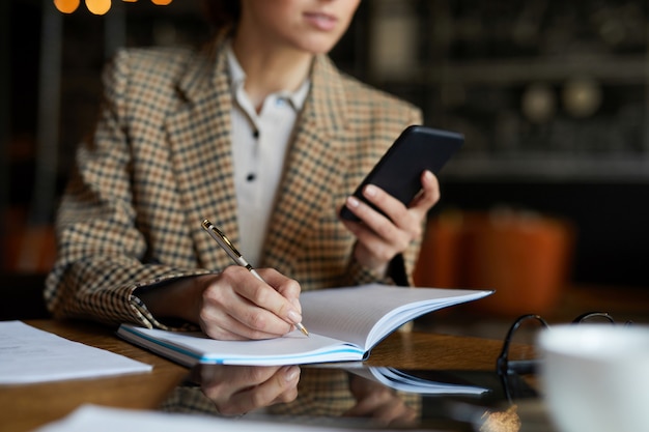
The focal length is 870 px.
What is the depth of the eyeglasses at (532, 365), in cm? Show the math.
Endpoints: (504, 394), (609, 313)
Real size ≈ 13.0 cm
Size in pixels = √((609 - 504)² + (394 - 313)²) = 133 px
Distance = focal length × real size / size in pixels = 870 × 13.0 / 133 = 85.0 cm
